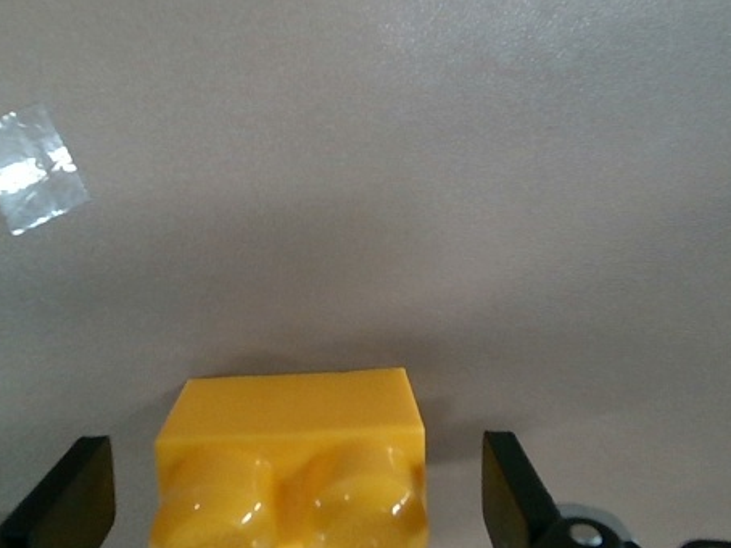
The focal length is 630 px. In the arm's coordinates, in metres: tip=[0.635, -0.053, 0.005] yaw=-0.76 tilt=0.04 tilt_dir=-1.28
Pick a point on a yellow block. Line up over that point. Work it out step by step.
Yellow block: at (276, 464)
Going straight down, the gripper lands at: (300, 446)
Error right in the image ≈ -0.006 m
Error up in the image ≈ 0.006 m, ignoring height (the point only appears below the landing spot because of the viewpoint)
Image right, in the arm's axes = (cos(yaw), sin(yaw)) = (cos(-0.76), sin(-0.76)) = (0.725, -0.689)
Image up, in the arm's axes = (-sin(yaw), cos(yaw)) = (0.689, 0.725)
Move = error right × image right + error up × image up = -0.006 × (0.725, -0.689) + 0.006 × (0.689, 0.725) = (0.000, 0.008) m
New position = tip + move = (0.635, -0.053) + (0.000, 0.008) = (0.635, -0.045) m
Distance to move = √(0.000² + 0.008²) = 0.008 m
Lined up already (within 0.02 m)? 0.008 < 0.02, so yes
